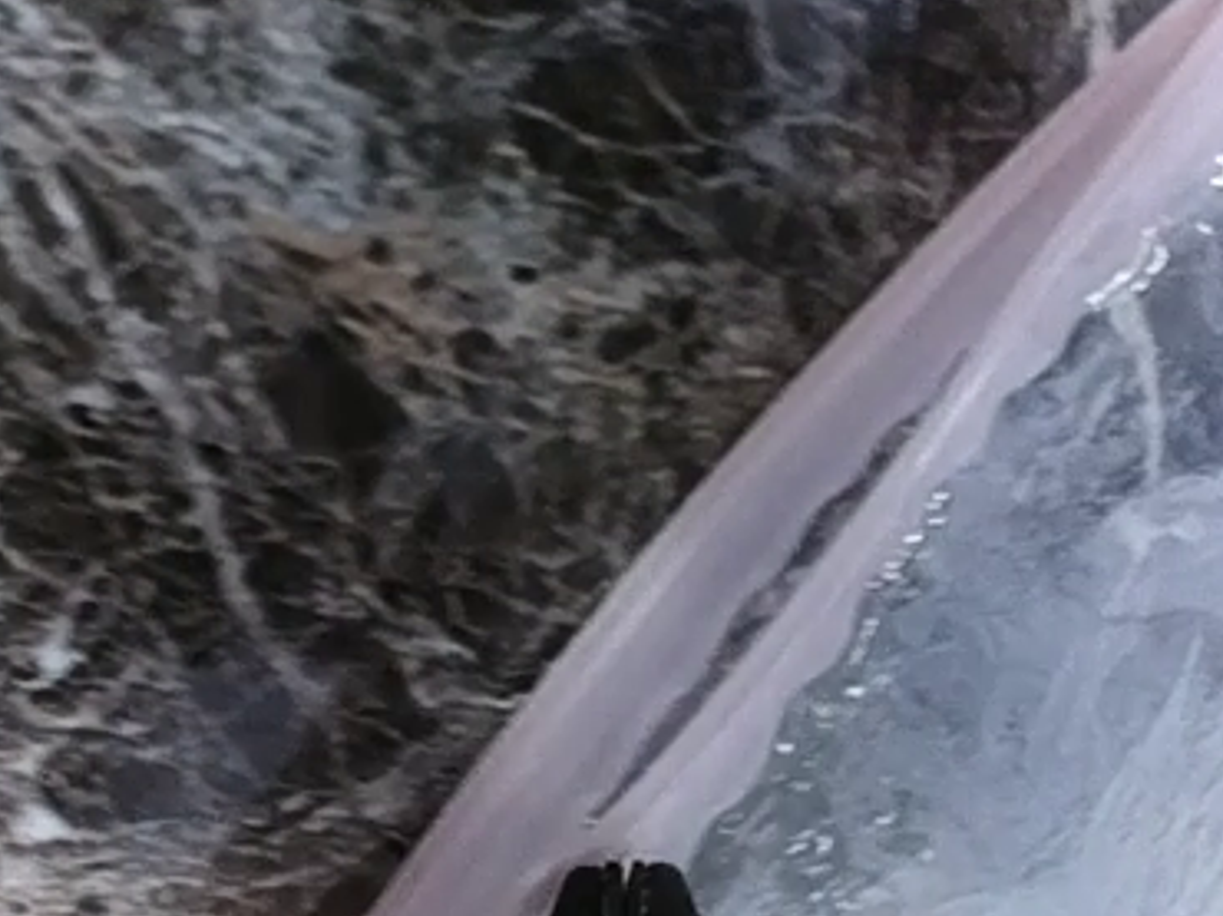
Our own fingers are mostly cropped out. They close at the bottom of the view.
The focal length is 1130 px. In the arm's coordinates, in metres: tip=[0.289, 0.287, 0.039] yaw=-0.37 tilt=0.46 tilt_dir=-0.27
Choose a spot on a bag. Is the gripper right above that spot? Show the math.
Bag: at (1082, 699)
Where the gripper would land: (529, 760)
Offset right in the picture ≈ 0.082 m
Offset up in the picture ≈ -0.024 m, after correcting for the viewing angle (in raw pixels, the point is above the landing spot)
Picture right, in the arm's axes = (cos(yaw), sin(yaw)) = (cos(-0.37), sin(-0.37)) = (0.932, -0.362)
Picture up, in the arm's axes = (-sin(yaw), cos(yaw)) = (0.362, 0.932)
Move = offset right × picture right + offset up × picture up = 0.082 × (0.932, -0.362) + (-0.024) × (0.362, 0.932) = (0.068, -0.052) m
New position = tip + move = (0.289, 0.287) + (0.068, -0.052) = (0.357, 0.235) m
Length of the move = √(0.068² + (-0.052)²) = 0.086 m
Lined up (within 0.02 m)? 0.086 ≥ 0.02, so no
